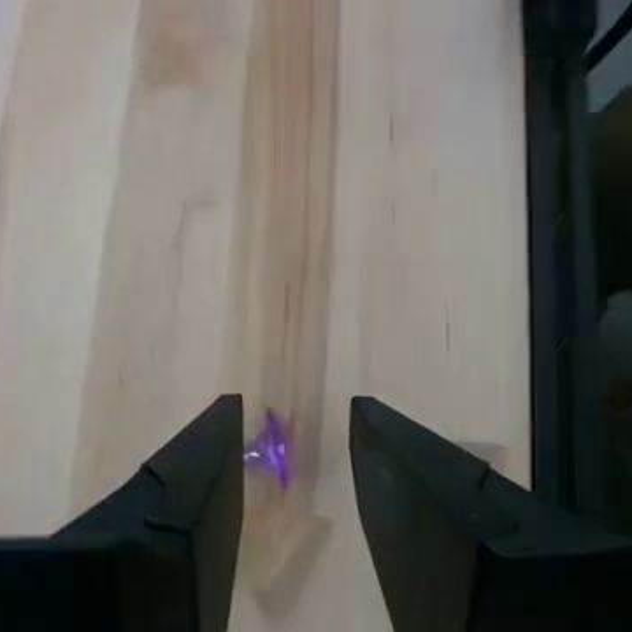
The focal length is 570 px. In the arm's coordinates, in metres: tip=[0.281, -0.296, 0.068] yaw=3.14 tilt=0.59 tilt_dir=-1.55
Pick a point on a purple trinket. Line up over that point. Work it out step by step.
Purple trinket: at (269, 450)
Going straight down, the gripper lands at: (284, 435)
Offset right in the picture: about -0.005 m
Offset up in the picture: about -0.005 m
Picture right, in the arm's axes = (cos(yaw), sin(yaw)) = (cos(3.14), sin(3.14)) = (-1.000, 0.002)
Picture up, in the arm's axes = (-sin(yaw), cos(yaw)) = (-0.002, -1.000)
Move = offset right * picture right + offset up * picture up = -0.005 * (-1.000, 0.002) + (-0.005) * (-0.002, -1.000) = (0.005, 0.005) m
Goal = tip + move = (0.281, -0.296) + (0.005, 0.005) = (0.286, -0.291) m
Length of the move = sqrt(0.005^2 + 0.005^2) = 0.007 m
Lined up before the move (within 0.02 m)? 0.007 < 0.02, so yes
